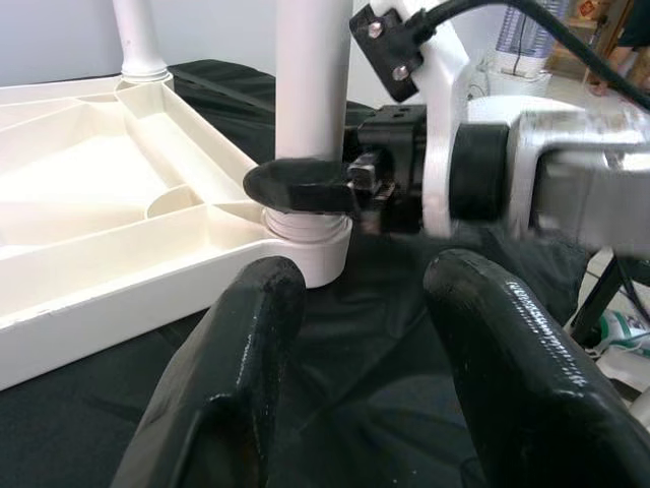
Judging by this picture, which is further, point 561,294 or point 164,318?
point 561,294

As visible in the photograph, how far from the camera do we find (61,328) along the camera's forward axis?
18.0cm

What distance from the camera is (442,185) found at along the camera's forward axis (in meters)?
0.181

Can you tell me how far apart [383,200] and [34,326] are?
16.0 centimetres

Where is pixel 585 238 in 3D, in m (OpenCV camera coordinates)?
(0.104, -0.003, 0.172)

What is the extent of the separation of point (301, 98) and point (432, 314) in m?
0.147

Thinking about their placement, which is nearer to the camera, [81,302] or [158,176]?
[81,302]

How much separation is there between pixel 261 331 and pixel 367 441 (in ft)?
0.435

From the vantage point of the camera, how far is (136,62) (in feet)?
1.614

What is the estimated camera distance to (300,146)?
218 millimetres

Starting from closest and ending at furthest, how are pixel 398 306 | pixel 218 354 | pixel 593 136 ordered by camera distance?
1. pixel 218 354
2. pixel 593 136
3. pixel 398 306

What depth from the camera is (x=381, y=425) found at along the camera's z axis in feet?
0.605

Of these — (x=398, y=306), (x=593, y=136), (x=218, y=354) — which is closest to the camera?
(x=218, y=354)

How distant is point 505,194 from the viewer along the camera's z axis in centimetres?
18.1

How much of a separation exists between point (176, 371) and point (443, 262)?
0.193 feet

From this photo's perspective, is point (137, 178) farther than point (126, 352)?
Yes

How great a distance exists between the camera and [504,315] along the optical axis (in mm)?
69

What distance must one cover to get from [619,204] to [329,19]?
0.470 feet

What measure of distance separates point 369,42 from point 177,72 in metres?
0.468

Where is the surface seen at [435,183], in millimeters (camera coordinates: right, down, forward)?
(45, -27, 182)

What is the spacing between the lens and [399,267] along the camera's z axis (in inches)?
10.79

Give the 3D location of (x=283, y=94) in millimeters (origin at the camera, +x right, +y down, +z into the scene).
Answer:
(-24, -76, 210)

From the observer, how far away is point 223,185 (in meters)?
0.293
